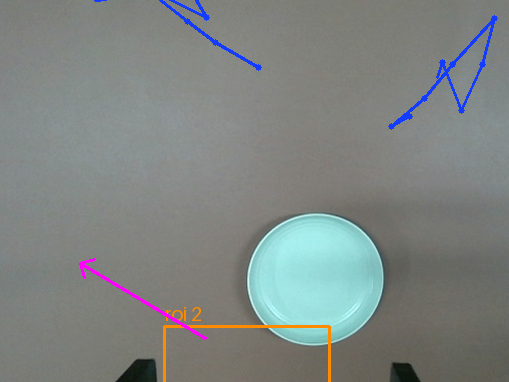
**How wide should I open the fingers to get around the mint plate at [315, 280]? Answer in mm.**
199 millimeters.

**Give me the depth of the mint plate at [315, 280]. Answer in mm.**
601 millimeters.

